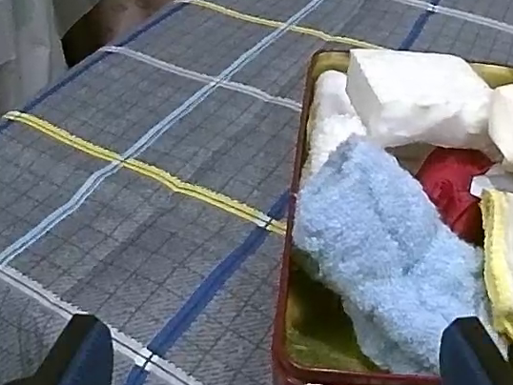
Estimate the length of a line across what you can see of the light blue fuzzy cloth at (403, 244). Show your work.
Physical size ≈ 5.7 cm
Endpoints: (341, 301), (438, 214)
Size in pixels = √((438 − 341)² + (301 − 214)²) = 130 px
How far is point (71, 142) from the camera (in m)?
0.38
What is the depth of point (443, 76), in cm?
30.6
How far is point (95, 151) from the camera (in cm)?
36.8
